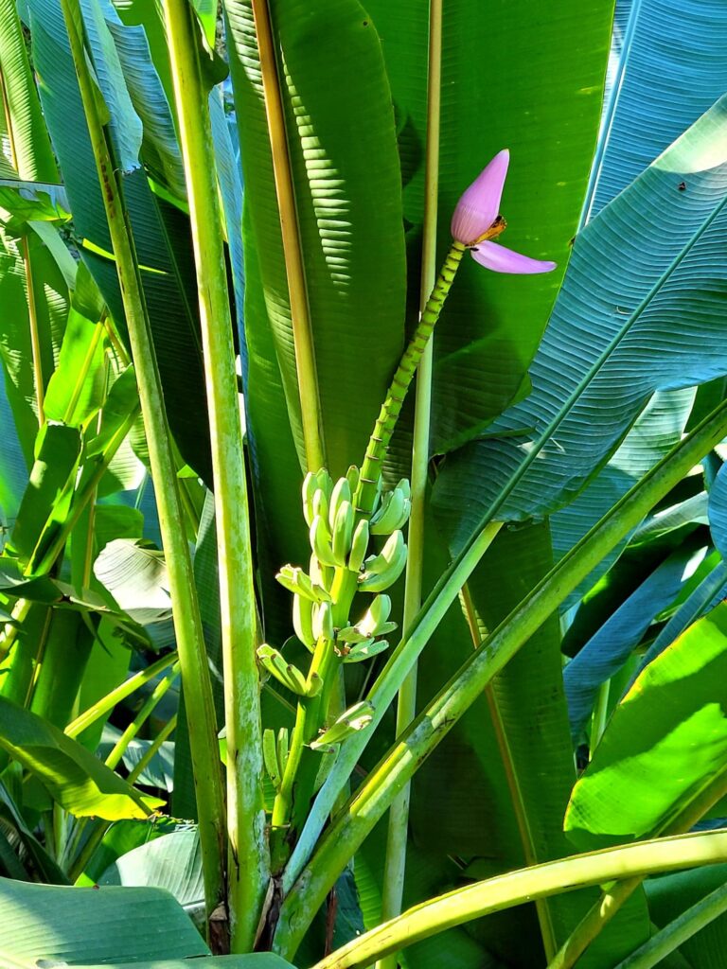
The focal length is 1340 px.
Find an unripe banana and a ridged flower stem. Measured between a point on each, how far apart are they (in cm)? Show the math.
Unripe banana: at (345, 726), depth ~ 124.4 cm
Ridged flower stem: at (402, 384), depth ~ 124.8 cm
Offset across the image ~ 32.3 cm
Depth offset = 124.8 - 124.4 = 0.4 cm
Total distance = sqrt(offset across the image**2 + depth offset**2) = sqrt(32.3**2 + 0.4**2) = 32.3 cm
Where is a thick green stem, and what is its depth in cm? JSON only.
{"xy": [418, 475], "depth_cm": 149.0}
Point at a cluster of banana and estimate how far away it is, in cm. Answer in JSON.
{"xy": [336, 594], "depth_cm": 128.0}
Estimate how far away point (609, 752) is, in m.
1.314
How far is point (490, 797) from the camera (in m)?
1.587
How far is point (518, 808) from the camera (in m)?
1.559
